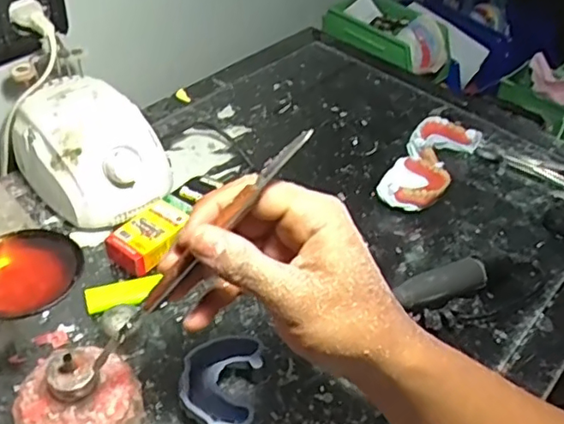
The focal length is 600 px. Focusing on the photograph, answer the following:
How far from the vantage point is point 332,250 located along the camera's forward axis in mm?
312

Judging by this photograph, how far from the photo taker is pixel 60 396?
349mm

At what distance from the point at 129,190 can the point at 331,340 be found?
27.8 centimetres

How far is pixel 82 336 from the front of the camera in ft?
1.461

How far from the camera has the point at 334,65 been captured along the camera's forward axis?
752 millimetres

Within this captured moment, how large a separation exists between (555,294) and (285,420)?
0.875ft

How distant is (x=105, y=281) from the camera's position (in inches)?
19.54

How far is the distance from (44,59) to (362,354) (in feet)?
1.298

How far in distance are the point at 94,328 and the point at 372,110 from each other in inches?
15.77

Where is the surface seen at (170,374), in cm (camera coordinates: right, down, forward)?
(-8.0, 11.7, 42.5)

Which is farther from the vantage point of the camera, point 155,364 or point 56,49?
point 56,49

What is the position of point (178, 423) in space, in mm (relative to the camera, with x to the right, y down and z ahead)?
(-70, 144, 401)

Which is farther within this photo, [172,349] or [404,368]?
[172,349]

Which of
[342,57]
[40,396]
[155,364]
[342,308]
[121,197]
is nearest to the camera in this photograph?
[342,308]

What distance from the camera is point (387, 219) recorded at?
22.10 inches

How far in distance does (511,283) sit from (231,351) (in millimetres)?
252

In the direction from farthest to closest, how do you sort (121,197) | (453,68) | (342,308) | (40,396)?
1. (453,68)
2. (121,197)
3. (40,396)
4. (342,308)

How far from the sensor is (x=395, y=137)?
0.660 metres

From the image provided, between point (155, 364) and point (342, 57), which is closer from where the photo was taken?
point (155, 364)

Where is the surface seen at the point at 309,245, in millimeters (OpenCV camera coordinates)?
(14, 18, 319)

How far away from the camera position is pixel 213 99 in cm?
68.4

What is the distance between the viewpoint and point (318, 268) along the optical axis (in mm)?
312

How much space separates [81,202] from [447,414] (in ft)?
1.096
